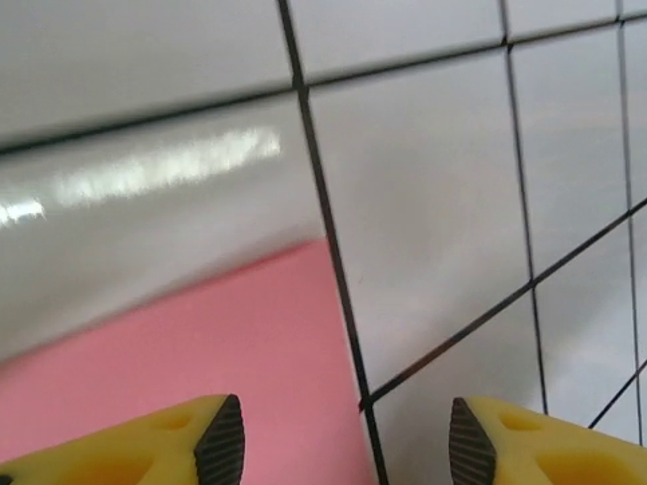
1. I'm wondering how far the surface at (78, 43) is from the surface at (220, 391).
88 millimeters
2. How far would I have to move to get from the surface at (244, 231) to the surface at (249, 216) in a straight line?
4 millimeters
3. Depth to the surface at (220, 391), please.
138 millimeters
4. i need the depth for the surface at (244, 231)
137 millimeters
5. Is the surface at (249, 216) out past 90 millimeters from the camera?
Yes
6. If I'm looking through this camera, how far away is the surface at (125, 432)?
77 millimeters
